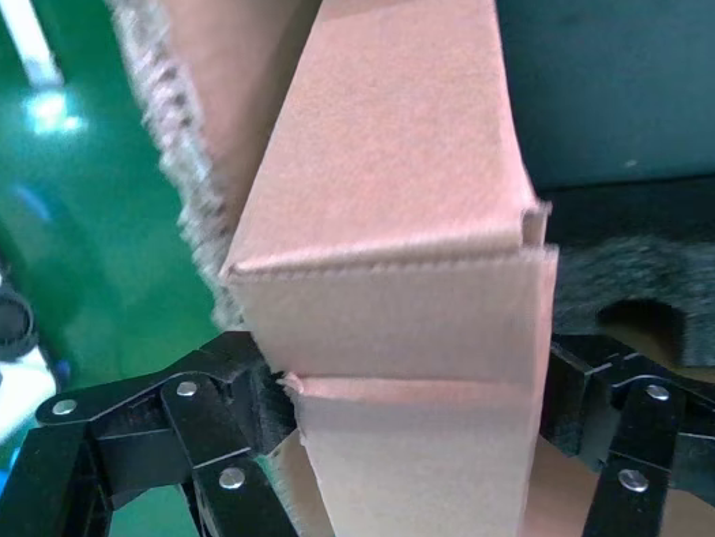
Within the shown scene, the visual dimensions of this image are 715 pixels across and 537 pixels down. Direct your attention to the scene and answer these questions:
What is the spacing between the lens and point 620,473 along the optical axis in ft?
0.297

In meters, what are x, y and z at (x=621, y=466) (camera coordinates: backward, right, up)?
(-0.092, 0.043, -0.032)

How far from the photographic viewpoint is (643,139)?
0.359 metres

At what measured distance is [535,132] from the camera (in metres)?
0.380

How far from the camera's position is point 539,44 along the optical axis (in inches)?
13.92

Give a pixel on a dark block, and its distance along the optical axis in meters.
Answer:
[644, 67], 0.340 meters

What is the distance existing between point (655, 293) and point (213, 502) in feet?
0.937

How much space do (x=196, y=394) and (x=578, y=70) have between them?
12.63 inches

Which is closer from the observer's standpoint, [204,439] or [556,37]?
[204,439]

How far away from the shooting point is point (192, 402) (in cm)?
11.4

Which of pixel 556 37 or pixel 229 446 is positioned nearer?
pixel 229 446

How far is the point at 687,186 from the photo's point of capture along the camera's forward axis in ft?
1.127

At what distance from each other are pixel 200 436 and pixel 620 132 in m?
0.340

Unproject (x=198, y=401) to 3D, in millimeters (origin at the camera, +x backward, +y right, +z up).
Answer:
(-114, -31, -26)

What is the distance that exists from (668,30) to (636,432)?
0.302m

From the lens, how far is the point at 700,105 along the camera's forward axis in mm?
340

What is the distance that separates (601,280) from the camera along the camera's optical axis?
0.314 metres

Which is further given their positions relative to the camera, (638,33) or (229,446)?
(638,33)

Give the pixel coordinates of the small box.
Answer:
[401,229]
